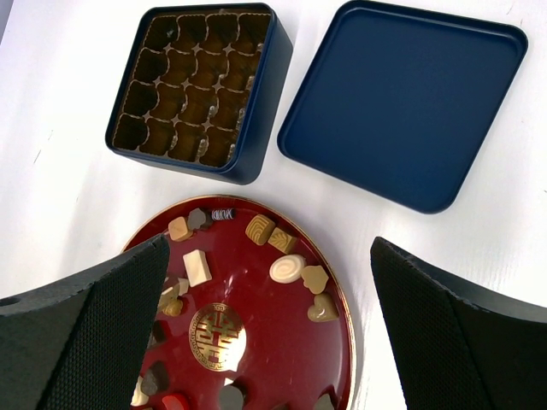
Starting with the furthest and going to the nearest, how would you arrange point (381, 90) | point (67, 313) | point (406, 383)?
point (381, 90) → point (406, 383) → point (67, 313)

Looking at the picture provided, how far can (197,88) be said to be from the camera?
0.370 metres

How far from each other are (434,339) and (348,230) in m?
0.239

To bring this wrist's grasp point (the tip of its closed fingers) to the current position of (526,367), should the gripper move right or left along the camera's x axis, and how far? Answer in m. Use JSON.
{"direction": "right", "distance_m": 0.048}

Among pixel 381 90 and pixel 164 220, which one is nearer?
pixel 381 90

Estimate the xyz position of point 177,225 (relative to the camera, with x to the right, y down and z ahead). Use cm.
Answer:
(-11.3, 2.4, 38.8)

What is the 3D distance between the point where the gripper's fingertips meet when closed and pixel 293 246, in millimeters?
192

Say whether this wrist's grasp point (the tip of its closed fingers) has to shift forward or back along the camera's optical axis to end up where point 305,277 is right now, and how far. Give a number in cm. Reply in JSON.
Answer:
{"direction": "forward", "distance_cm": 16.8}

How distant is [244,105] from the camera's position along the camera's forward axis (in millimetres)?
366

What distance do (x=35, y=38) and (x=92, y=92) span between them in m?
0.210

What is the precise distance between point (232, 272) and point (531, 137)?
1.007ft

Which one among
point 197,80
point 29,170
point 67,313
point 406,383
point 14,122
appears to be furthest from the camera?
point 14,122

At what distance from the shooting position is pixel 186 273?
15.03 inches

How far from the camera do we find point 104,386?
95mm

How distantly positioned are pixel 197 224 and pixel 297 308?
14.0cm

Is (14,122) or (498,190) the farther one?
(14,122)

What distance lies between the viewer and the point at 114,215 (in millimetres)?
445

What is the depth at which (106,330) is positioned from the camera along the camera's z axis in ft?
0.312

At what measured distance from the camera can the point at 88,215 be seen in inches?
18.25

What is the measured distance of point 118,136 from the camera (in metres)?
0.398

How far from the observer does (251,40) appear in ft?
1.224

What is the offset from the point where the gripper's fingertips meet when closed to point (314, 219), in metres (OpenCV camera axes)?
(0.043, -0.003, 0.194)

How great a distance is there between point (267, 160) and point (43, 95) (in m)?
0.436

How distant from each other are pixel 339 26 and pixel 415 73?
4.07 inches

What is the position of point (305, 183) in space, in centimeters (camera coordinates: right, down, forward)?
(3.2, -2.3, 35.4)

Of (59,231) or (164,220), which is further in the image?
(59,231)

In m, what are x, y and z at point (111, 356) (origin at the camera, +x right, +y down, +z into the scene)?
(-0.048, 0.045, 0.098)
